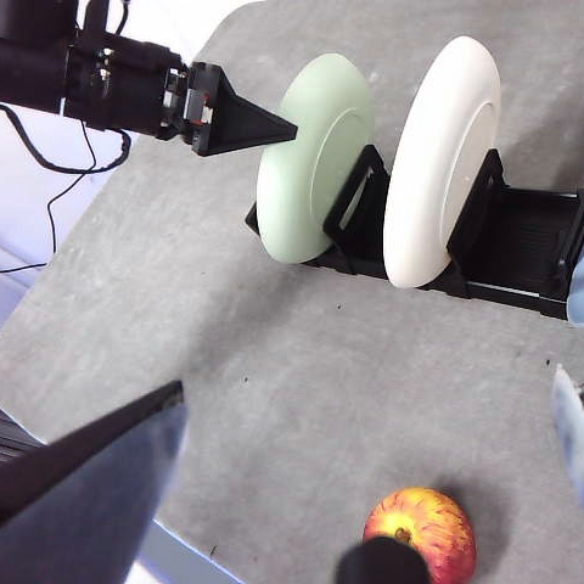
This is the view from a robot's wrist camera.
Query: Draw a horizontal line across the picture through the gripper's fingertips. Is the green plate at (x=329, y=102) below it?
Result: no
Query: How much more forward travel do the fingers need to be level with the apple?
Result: about 164 mm
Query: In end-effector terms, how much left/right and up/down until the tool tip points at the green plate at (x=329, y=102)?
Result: left by 37 mm, up by 53 mm
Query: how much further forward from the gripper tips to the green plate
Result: about 366 mm
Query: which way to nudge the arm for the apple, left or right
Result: right
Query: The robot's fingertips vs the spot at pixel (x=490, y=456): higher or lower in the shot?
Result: higher
